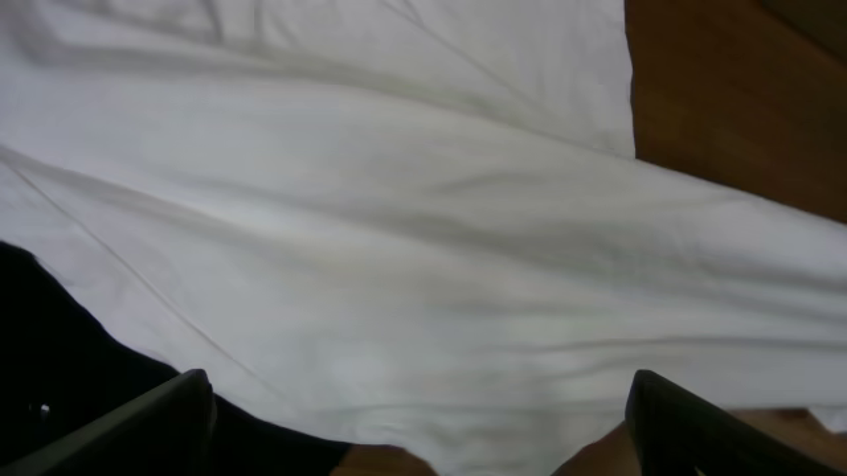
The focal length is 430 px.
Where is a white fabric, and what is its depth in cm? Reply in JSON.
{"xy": [418, 271], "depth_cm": 27.3}
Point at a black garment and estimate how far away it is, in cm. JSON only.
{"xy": [72, 376], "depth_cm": 21.1}
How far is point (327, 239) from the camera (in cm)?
25.7
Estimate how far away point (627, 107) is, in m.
0.34
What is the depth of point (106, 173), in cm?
22.1
